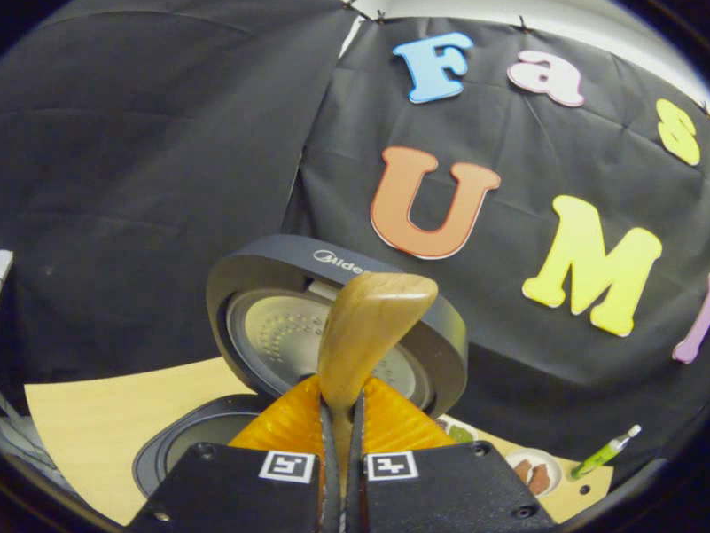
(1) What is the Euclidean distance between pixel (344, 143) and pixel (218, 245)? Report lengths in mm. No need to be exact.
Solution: roughly 494 mm
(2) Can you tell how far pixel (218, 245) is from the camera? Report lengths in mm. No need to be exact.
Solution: roughly 754 mm
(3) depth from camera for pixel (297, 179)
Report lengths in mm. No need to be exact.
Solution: roughly 788 mm
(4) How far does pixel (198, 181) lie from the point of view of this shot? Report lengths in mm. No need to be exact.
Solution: roughly 712 mm
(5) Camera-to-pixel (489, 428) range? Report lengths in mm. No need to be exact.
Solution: roughly 615 mm
